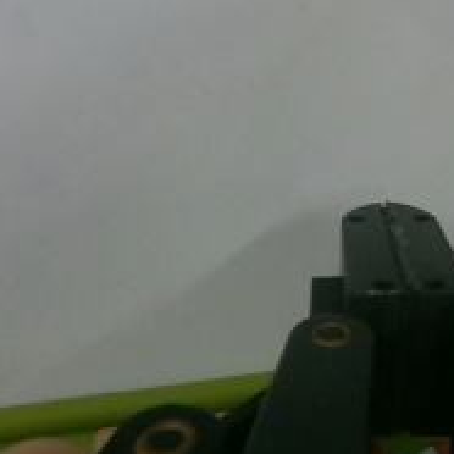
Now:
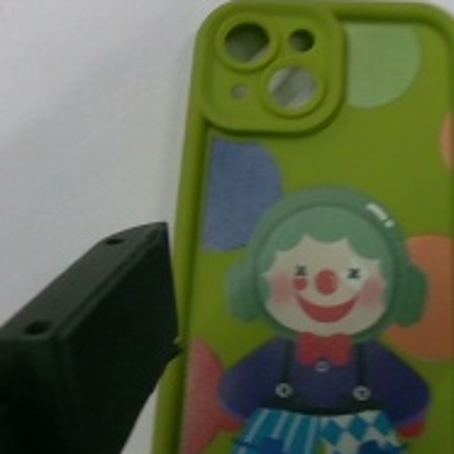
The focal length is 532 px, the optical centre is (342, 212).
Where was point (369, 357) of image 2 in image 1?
out of view
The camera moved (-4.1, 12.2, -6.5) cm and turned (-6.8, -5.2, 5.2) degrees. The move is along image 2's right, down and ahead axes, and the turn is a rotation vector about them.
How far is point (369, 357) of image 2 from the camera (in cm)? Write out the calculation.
Match in image 1: out of view, so can't triangulate
Estimated depth ≈ 13.0 cm
